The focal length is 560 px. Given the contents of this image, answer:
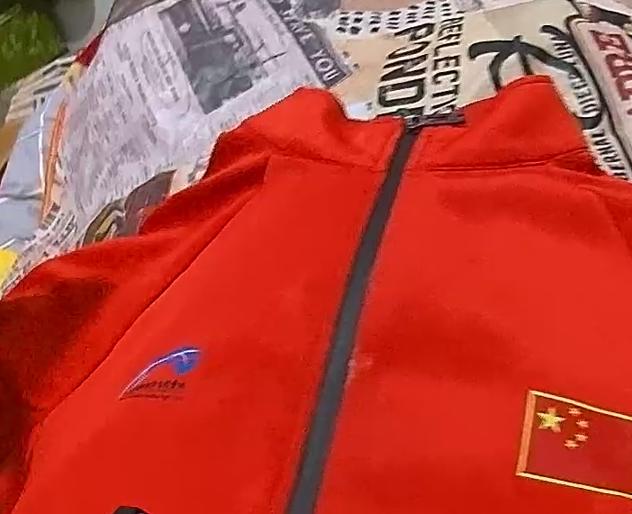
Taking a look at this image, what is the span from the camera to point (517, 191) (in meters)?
0.277

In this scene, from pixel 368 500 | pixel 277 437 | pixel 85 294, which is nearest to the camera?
pixel 368 500

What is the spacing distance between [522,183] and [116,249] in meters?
0.300

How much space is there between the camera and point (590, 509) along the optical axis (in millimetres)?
179

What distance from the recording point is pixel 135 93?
53.6 centimetres

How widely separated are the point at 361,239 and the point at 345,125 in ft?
0.341

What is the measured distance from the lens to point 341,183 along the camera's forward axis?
0.308m

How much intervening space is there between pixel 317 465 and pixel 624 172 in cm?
30.0

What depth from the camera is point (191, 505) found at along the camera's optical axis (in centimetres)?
21.1

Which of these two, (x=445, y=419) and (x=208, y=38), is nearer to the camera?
(x=445, y=419)

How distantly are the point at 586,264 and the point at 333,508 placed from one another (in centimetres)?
17.1

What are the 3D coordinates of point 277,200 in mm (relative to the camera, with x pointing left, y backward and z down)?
(23, -329, -34)

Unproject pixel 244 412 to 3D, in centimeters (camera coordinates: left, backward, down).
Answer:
(3.2, -23.4, 6.7)

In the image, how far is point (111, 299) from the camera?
14.87 inches

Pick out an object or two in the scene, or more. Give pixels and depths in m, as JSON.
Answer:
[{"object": "red zip-up jacket", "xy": [453, 341], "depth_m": 0.231}, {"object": "newspaper-print bedspread", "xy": [498, 8], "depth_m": 0.459}]

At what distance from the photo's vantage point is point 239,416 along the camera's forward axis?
23.3 centimetres

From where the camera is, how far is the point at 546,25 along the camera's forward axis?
0.415m

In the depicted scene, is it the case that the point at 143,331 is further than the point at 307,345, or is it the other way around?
the point at 143,331
